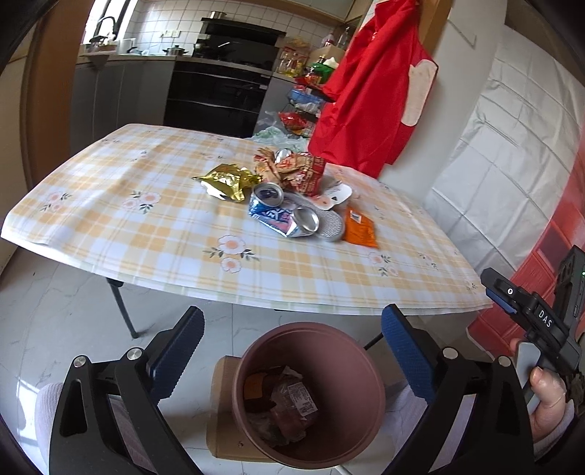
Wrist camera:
Who is nearer to the camera, the spot at (280, 63) or the spot at (105, 219)?
The spot at (105, 219) is in front.
Between the spot at (464, 312) and the spot at (282, 418), how far is it in mm? A rough figure will do.
My estimate is 476 mm.
Measure the straight-line distance from the spot at (369, 346) to the spot at (105, 219). (in mm) A rough figure will do.
About 865 mm.
Which sits in front relative to the camera, the spot at (109, 198) or the spot at (369, 346)?
That would be the spot at (109, 198).
So how far away from us is the spot at (282, 418) in this picture in mm? A rough figure will do.
I'd estimate 357 mm.
Estimate depth: the spot at (464, 312). (in mm) A rough figure will do.
About 403 mm.
Looking at this photo, what's the depth of the spot at (301, 66) in mm? A rough figure will do.
About 1678 mm.
